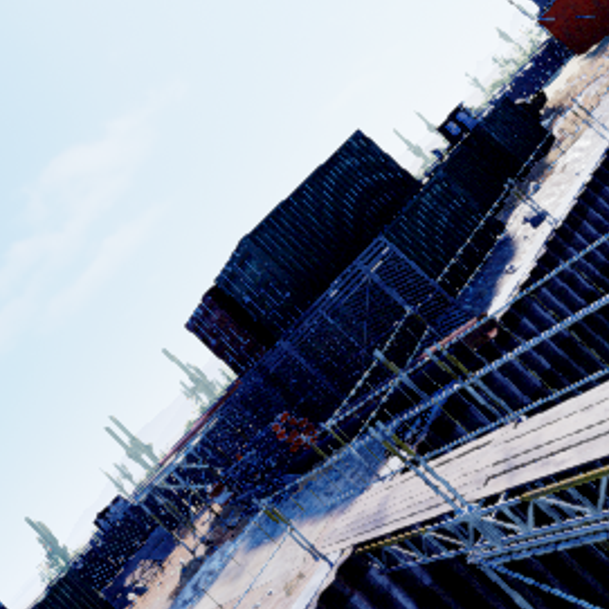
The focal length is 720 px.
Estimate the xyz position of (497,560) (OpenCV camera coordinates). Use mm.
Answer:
(2156, 2944, 8532)

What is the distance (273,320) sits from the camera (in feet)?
66.8

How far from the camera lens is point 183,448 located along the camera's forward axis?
1996cm

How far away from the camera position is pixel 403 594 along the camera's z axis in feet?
35.0

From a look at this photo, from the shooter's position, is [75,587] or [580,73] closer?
[75,587]

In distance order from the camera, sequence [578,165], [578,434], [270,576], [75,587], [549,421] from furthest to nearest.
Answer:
[75,587]
[578,165]
[270,576]
[549,421]
[578,434]

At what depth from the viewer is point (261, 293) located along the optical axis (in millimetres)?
19764

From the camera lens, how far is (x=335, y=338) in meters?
18.2

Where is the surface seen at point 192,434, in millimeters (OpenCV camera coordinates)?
(-3206, 3630, 19693)

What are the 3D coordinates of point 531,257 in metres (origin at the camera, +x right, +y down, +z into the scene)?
(4.72, -0.99, 15.96)

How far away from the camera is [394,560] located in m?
10.8

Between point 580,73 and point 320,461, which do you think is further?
point 580,73

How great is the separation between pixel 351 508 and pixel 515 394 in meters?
3.63

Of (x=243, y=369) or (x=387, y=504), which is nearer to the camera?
(x=387, y=504)

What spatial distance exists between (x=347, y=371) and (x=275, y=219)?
14.9 feet

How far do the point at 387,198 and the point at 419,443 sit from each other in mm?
10915

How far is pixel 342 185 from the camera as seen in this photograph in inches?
830

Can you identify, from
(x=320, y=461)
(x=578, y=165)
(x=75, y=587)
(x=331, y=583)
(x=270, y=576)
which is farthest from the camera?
(x=75, y=587)

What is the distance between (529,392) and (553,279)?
107 inches

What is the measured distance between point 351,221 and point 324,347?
4922 millimetres

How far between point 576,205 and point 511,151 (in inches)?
367

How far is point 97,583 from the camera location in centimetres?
2826

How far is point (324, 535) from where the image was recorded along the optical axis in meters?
12.3
